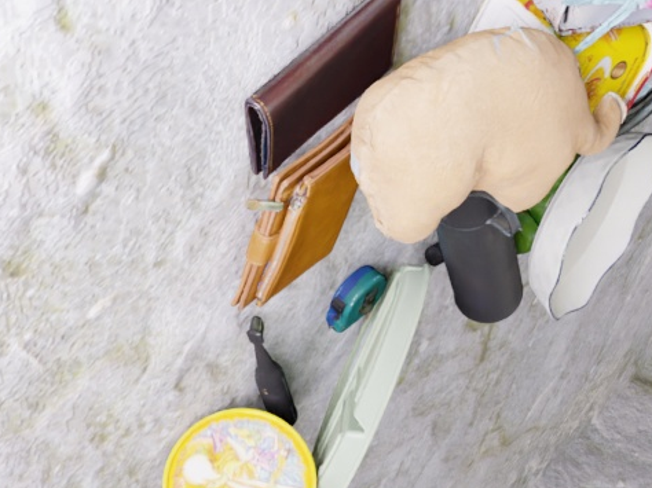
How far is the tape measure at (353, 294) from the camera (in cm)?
108.3
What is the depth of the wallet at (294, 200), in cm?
86.2
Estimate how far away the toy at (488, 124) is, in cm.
85.1
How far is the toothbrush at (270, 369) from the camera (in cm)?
103.4
